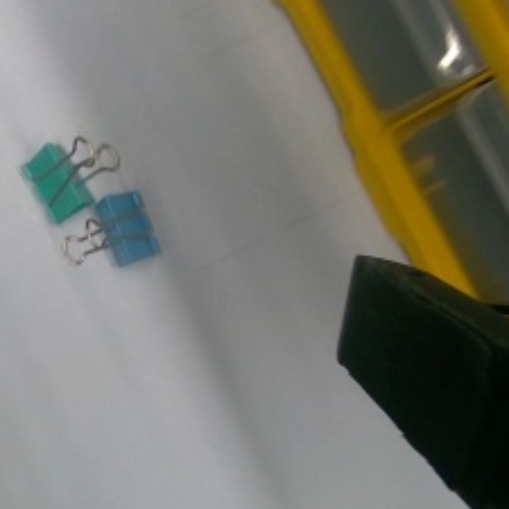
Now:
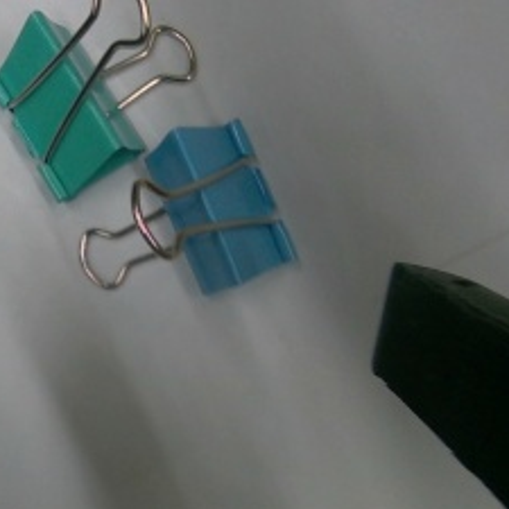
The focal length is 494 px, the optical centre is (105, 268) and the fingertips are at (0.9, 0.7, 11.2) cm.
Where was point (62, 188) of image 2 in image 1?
[55, 218]
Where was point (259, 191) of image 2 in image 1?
[143, 222]
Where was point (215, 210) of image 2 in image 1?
[121, 230]
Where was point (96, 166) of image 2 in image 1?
[71, 209]
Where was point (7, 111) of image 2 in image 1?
[32, 182]
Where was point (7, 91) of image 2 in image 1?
[32, 173]
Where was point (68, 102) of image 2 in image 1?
[61, 182]
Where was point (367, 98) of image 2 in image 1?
[195, 181]
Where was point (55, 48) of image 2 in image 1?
[56, 159]
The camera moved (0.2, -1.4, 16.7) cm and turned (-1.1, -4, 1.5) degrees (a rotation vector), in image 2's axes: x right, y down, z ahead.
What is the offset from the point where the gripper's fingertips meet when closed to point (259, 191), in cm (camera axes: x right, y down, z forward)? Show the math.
Same point in image 1: (143, 222)
Lens distortion: small
Corrected for the turn = (143, 222) rotated by (1.1, 4, -1.5) degrees = (177, 211)
Shift in x = 177 − 259 = -82 px
Pixels from centre = 177 − 105 = 72 px
Depth = (focal length × move right − pixels from centre × move ahead) / shift = (494 × 0.2 − 72 × 16.7) / (-82) = (98.8 − 1202.4) / (-82) = -1103.6 / (-82) = 13.5 cm
Right of the camera = (x − centre x) × depth / focal length = (259 − 105) × 13.5 / 494 = 4.2 cm
Down from the camera = (y − centre y) × depth / focal length = (191 − 268) × 13.5 / 494 = -2.1 cm
Offset = (right, down, depth) − fingertips = (4.2, -2.1, 13.5) − (0.9, 0.7, 11.2) = (3.3, -2.8, 2.3) cm
Would closing now pinch that exact spot? no
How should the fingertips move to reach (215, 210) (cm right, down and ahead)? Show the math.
Same point in image 1: (121, 230)
Lens distortion: small
Corrected for the turn = (121, 230) rotated by (1.1, 4, -1.5) degrees = (155, 219)
Shift in x = 155 − 215 = -60 px
Pixels from centre = 155 − 105 = 50 px
Depth = (focal length × move right − pixels from centre × move ahead) / shift = (494 × 0.2 − 50 × 16.7) / (-60) = (98.8 − 835) / (-60) = -736.2 / (-60) = 12.3 cm
Right of the camera = (x − centre x) × depth / focal length = (215 − 105) × 12.3 / 494 = 2.7 cm
Down from the camera = (y − centre y) × depth / focal length = (210 − 268) × 12.3 / 494 = -1.4 cm
Offset = (right, down, depth) − fingertips = (2.7, -1.4, 12.3) − (0.9, 0.7, 11.2) = (1.8, -2.1, 1.1) cm
Would closing now pinch that exact spot? no
